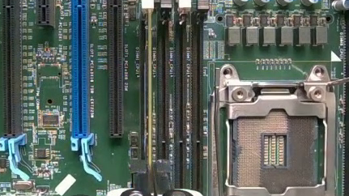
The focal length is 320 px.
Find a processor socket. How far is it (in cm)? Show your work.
Position in the image: (275, 139)
Edges: (212, 145), (335, 145)
Span in pixels = 335 - 212 = 123 px
True span ≈ 7.6 cm
Distance = focal length * true span / span in pixels = 320 * 7.6 / 123 = 19.8 cm
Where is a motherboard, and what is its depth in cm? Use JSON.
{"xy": [57, 91], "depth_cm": 19.2}
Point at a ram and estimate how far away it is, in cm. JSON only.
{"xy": [150, 99], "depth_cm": 18.3}
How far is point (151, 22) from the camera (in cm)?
18.8
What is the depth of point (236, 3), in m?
0.190
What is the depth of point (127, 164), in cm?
19.3
